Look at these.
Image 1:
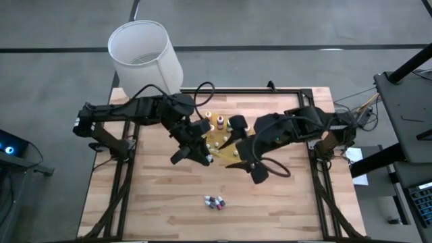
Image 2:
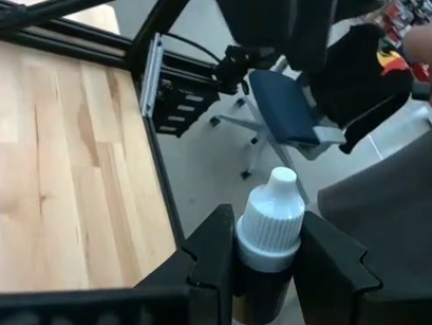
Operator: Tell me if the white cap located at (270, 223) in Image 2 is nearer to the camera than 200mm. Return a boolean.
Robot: true
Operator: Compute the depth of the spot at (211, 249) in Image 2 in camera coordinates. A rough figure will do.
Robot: 75mm
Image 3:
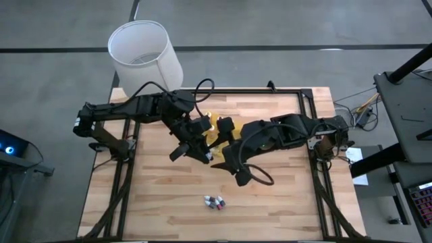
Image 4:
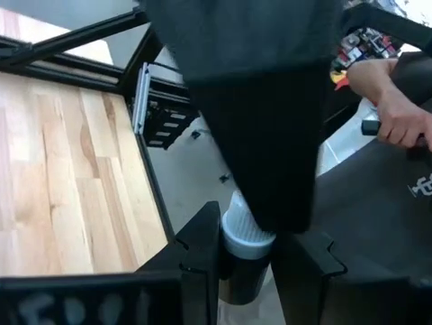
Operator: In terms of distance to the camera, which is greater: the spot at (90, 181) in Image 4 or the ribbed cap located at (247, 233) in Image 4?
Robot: the spot at (90, 181) in Image 4
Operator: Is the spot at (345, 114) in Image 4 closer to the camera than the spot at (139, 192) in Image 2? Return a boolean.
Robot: false
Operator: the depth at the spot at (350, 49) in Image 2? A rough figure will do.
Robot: 1918mm
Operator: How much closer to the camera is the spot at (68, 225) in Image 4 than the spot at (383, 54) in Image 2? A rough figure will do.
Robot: 1387mm
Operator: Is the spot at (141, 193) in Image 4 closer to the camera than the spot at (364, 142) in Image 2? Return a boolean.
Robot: true
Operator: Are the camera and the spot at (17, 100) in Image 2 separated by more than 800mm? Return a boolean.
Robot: false
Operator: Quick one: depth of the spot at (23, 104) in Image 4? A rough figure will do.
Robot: 512mm
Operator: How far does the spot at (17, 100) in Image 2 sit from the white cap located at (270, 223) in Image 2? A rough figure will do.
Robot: 533mm
